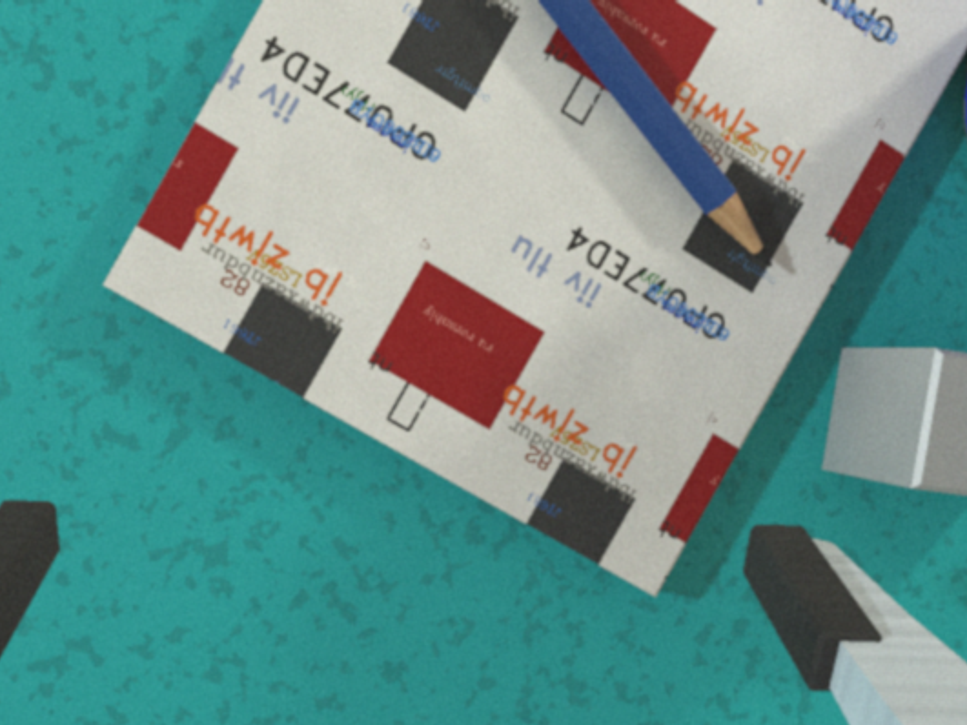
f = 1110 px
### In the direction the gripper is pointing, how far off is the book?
Approx. 13 centimeters.

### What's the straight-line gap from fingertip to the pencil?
Approx. 15 centimeters.

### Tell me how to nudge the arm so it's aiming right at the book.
Right by 3 centimeters, up by 0 centimeters.

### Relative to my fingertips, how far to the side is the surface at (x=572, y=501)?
Right by 4 centimeters.

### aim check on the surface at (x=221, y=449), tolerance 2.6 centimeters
No.

